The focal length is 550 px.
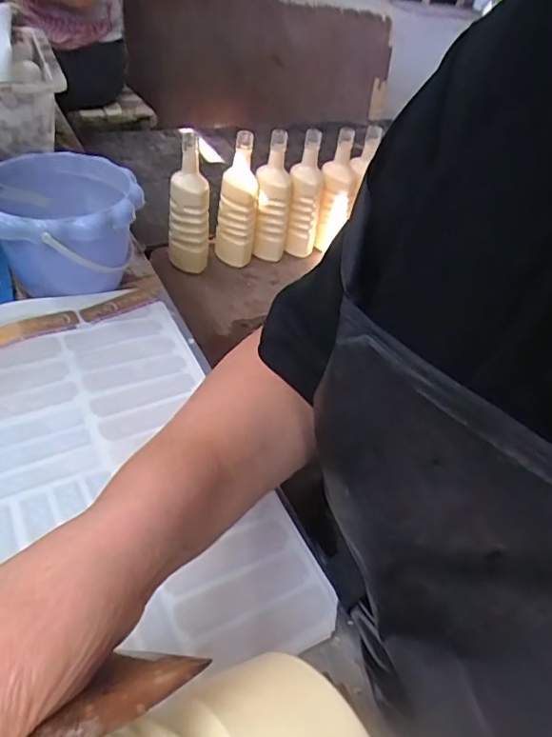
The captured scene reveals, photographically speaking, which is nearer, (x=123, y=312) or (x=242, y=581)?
(x=242, y=581)

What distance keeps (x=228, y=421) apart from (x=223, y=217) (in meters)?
0.920

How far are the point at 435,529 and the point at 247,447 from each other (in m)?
0.110

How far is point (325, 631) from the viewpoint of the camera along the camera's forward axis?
362 mm

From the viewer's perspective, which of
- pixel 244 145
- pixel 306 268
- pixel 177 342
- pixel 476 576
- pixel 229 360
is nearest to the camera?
pixel 476 576

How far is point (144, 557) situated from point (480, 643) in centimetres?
14.9

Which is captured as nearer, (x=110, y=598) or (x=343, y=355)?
(x=110, y=598)

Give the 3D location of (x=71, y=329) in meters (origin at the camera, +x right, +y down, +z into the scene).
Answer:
(-0.203, -0.038, 0.544)

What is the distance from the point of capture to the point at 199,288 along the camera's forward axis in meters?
1.111

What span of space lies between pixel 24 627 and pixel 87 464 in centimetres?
26.1

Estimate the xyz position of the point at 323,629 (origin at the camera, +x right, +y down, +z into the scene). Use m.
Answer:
(0.031, 0.173, 0.363)

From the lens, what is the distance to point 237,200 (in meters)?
1.112

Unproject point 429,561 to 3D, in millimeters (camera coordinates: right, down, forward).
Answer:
(70, 87, 249)

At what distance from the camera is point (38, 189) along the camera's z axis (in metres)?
0.581

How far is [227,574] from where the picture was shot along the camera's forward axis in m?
0.381

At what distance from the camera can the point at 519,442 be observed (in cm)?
21.0

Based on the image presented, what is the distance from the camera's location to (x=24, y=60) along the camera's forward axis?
863 mm

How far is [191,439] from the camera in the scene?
0.278 m

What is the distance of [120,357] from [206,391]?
0.752ft

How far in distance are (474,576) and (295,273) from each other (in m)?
1.045

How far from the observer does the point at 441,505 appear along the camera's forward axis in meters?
0.237

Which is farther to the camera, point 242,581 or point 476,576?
point 242,581

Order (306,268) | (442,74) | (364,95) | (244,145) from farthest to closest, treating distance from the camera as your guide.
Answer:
1. (364,95)
2. (306,268)
3. (244,145)
4. (442,74)
